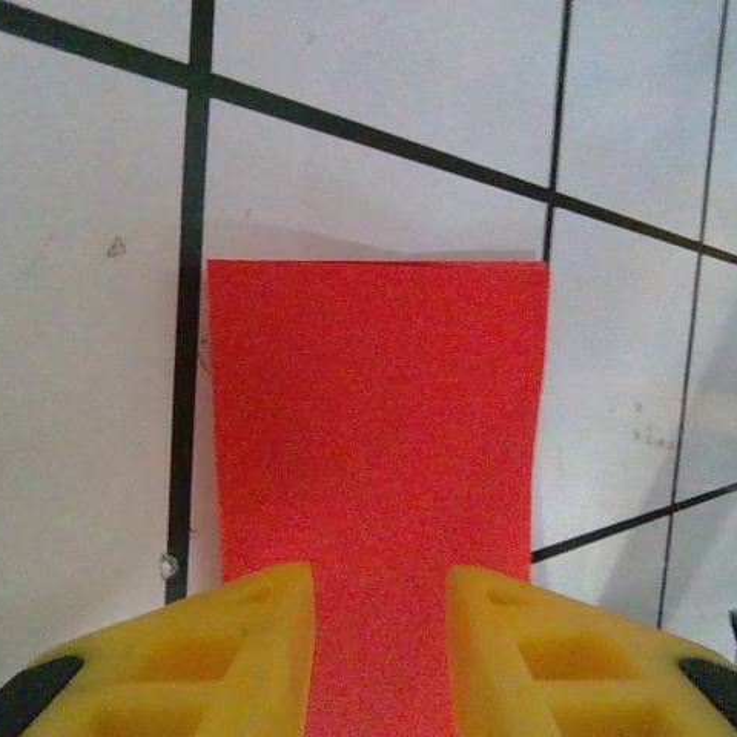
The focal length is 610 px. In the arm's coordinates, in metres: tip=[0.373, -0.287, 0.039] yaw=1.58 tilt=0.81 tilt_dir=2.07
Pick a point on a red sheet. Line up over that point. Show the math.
Red sheet: pixel (376, 384)
Where the gripper would land: (271, 538)
Gap right in the image ≈ 0.029 m
Gap up in the image ≈ 0.027 m
Image right, in the arm's axes = (cos(yaw), sin(yaw)) = (cos(1.58), sin(1.58)) = (-0.009, 1.000)
Image up, in the arm's axes = (-sin(yaw), cos(yaw)) = (-1.000, -0.009)
Move = gap right * image right + gap up * image up = 0.029 * (-0.009, 1.000) + 0.027 * (-1.000, -0.009) = (-0.027, 0.029) m
Goal = tip + move = (0.373, -0.287) + (-0.027, 0.029) = (0.346, -0.258) m
Distance to move = sqrt((-0.027)^2 + 0.029^2) = 0.040 m
Already lined up (within 0.02 m)? 0.040 >= 0.02, so no
